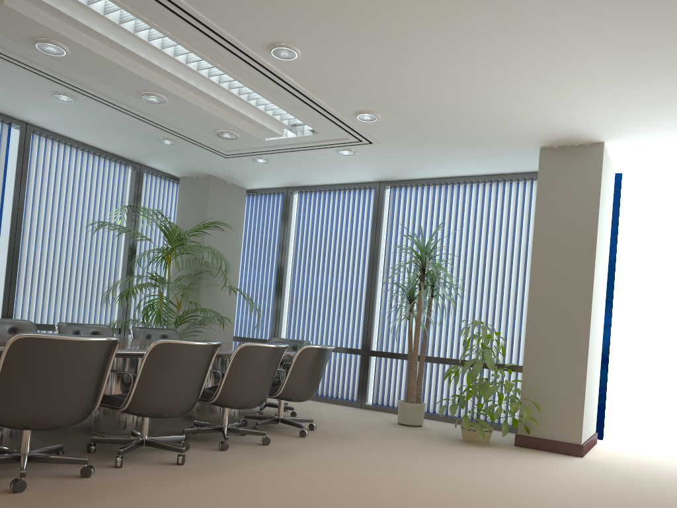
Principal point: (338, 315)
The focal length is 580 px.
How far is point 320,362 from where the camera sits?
544cm

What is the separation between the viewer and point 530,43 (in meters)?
3.92

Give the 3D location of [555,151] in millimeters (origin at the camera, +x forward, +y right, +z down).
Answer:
(5869, 2180, -1659)

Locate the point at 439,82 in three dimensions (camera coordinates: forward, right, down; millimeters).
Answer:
(4639, 807, -1859)

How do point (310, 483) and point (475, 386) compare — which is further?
point (475, 386)

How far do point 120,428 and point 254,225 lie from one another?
4.92 metres

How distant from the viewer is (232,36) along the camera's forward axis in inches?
164

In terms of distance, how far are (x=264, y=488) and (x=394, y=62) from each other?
3183 mm

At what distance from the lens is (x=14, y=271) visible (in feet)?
21.5

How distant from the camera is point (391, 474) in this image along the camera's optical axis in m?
4.22

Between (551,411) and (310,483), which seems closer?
(310,483)

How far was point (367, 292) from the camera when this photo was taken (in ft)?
25.6

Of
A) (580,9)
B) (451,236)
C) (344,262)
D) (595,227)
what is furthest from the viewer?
(344,262)

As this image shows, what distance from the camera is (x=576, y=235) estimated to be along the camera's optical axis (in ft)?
18.7

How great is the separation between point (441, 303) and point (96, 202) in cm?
462

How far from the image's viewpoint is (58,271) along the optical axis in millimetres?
7191

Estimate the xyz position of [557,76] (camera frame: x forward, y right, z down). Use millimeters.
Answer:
(4366, 1636, -1794)

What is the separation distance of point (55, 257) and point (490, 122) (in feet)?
17.2

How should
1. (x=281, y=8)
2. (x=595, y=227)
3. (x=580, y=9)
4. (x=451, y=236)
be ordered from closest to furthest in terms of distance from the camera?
(x=580, y=9)
(x=281, y=8)
(x=595, y=227)
(x=451, y=236)

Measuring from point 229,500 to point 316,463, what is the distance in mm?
1176

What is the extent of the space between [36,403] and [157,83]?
9.28ft

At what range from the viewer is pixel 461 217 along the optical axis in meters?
7.30

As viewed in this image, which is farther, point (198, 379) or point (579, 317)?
point (579, 317)
